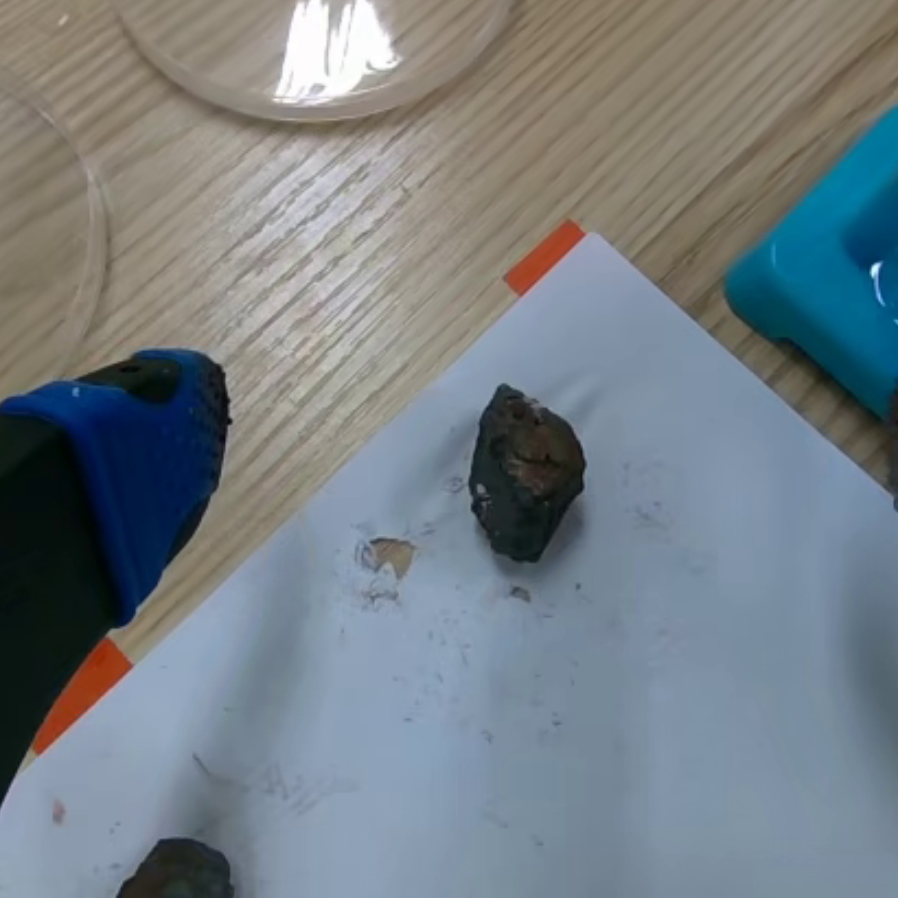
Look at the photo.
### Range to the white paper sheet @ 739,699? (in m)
Somewhere near 0.147 meters.

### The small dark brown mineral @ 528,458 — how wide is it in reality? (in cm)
Looks like 1.9 centimeters.

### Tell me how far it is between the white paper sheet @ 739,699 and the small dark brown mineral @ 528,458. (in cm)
Looks like 5.7 centimeters.

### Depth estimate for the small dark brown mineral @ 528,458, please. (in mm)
I'd say 137 millimeters.

